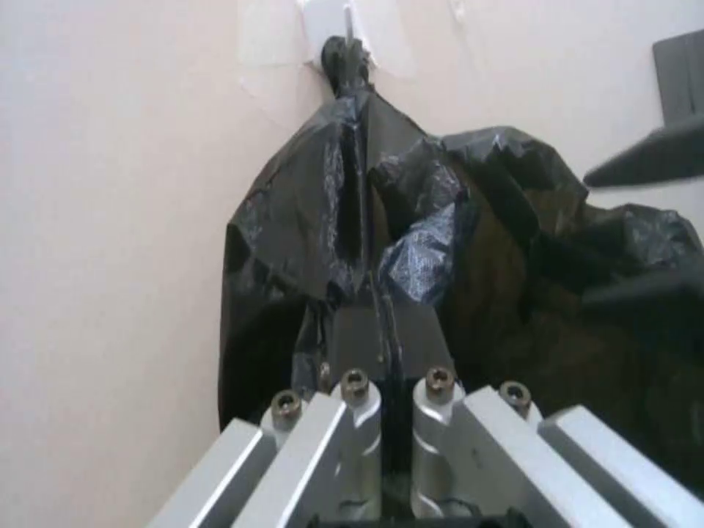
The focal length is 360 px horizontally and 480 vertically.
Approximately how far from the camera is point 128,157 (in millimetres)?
254

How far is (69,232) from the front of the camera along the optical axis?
0.244m

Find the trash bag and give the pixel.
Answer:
[309,220]
